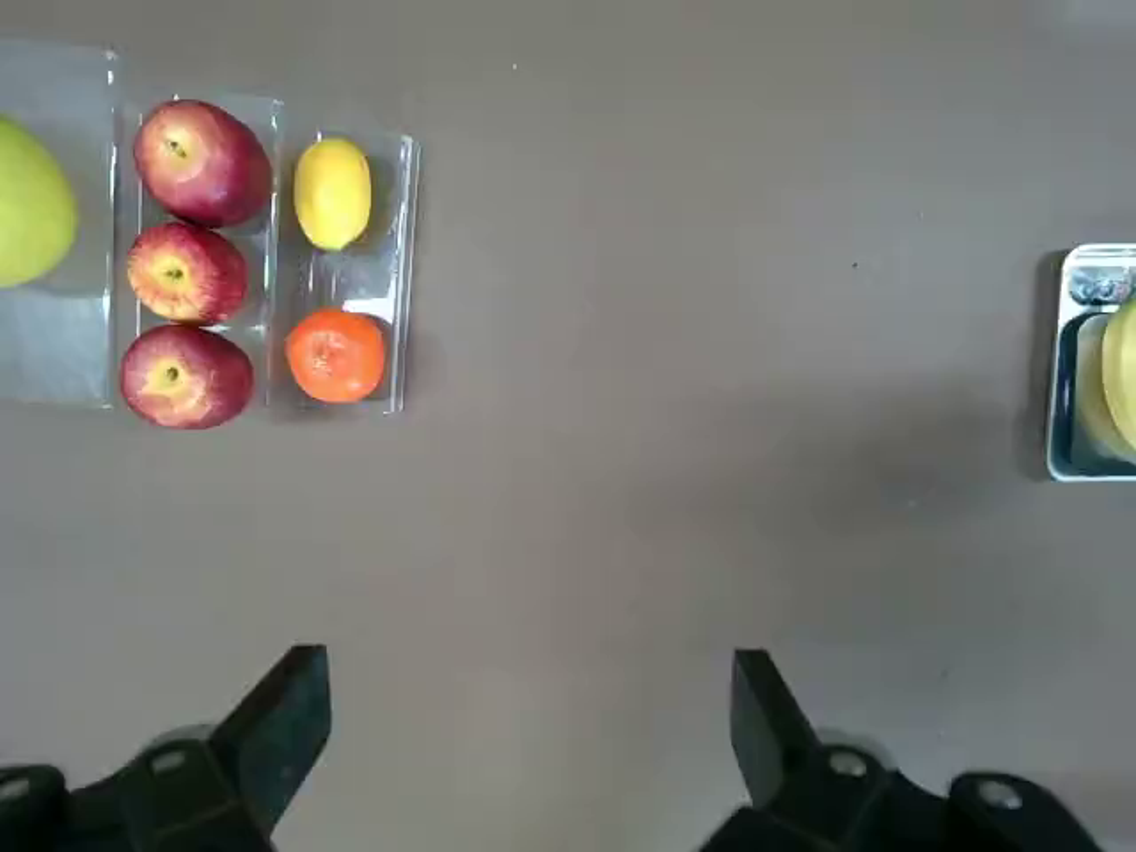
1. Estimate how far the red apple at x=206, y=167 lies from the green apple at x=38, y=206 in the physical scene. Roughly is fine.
They're about 10 centimeters apart.
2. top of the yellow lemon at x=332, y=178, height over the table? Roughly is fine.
It reaches 8 centimeters.
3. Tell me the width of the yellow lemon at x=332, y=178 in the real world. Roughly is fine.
roughly 6 centimeters
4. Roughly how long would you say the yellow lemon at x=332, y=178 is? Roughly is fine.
Roughly 8 centimeters.
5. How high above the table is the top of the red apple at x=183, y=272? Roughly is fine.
It reaches 14 centimeters.
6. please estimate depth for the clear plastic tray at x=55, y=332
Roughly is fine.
60 centimeters from the camera.
